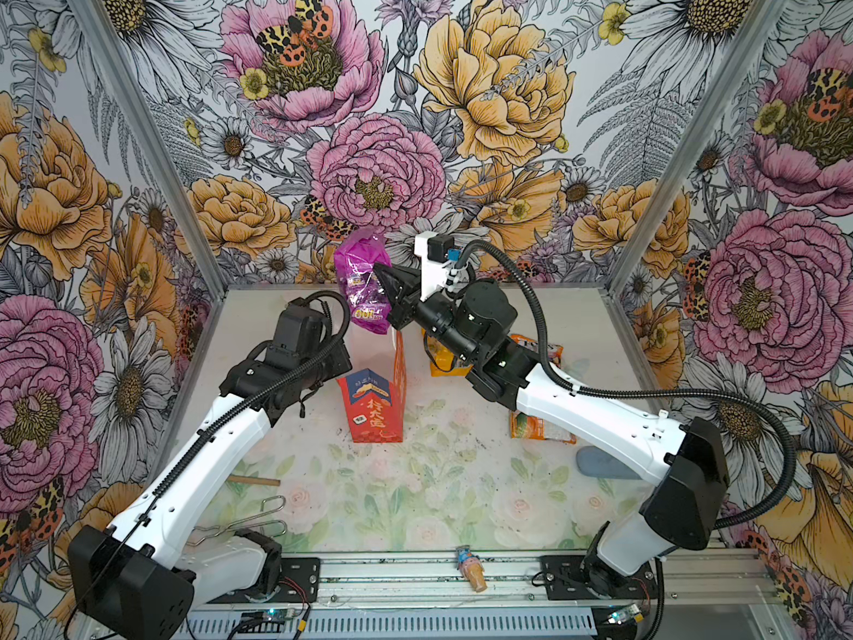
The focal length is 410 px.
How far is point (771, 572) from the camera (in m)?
0.76
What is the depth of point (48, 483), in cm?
66.7
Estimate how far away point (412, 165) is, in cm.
98.8
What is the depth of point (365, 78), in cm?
84.9
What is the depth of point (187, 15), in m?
0.76
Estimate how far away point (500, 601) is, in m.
0.74
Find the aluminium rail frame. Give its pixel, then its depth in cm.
(492, 596), 74.8 cm
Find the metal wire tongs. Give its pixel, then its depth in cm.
(232, 526), 81.4 cm
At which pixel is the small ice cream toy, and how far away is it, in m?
(472, 567), 0.744 m
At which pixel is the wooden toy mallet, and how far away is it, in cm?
(233, 479), 86.3 cm
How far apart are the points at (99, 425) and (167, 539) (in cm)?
50.7
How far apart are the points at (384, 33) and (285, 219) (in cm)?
49.6
